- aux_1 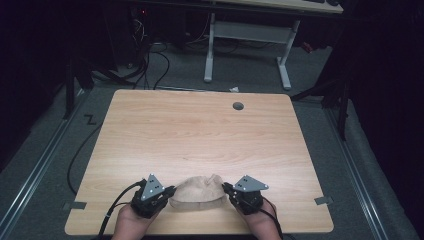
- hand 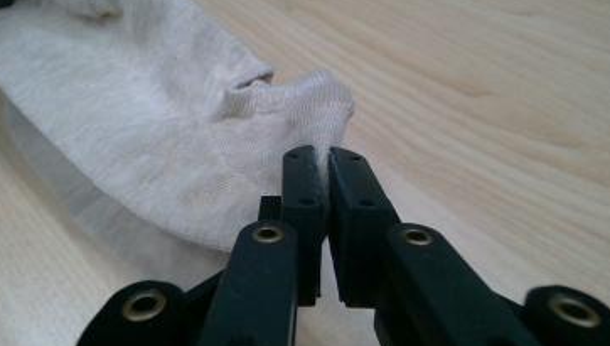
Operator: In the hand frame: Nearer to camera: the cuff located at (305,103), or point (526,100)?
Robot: That's the cuff located at (305,103).
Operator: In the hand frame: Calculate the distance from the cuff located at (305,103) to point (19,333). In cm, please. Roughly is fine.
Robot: It comes to 12cm.
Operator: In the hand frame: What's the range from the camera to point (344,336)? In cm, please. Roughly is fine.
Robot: About 13cm.
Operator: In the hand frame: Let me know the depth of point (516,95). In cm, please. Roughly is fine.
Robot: About 21cm.
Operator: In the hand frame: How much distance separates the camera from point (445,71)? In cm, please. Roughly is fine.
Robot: Point (445,71) sits about 21cm away.
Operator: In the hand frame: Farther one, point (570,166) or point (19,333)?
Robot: It would be point (570,166).
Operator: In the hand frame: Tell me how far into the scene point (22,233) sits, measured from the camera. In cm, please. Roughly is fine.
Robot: It's roughly 14cm from the lens.
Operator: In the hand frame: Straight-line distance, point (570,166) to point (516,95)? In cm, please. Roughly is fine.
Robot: Best guess: 5cm.
